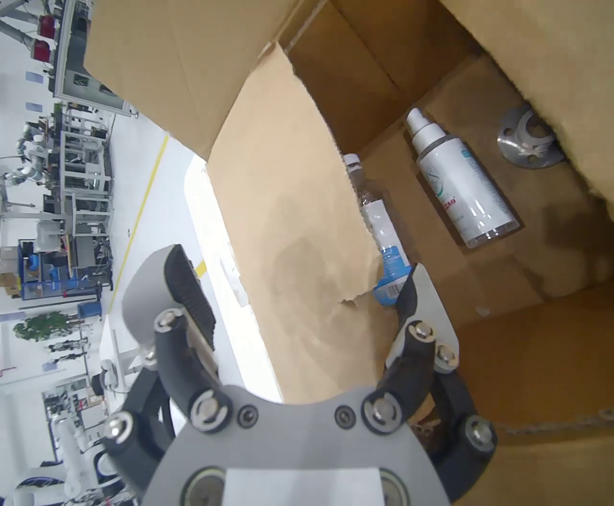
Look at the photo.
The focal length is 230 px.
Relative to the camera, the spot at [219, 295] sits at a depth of 519 mm.
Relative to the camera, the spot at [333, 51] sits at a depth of 156 mm.
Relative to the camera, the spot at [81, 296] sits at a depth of 5208 mm.
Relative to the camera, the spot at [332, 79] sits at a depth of 176 mm.
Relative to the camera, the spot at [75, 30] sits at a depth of 2159 mm.
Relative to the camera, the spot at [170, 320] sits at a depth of 80 mm.
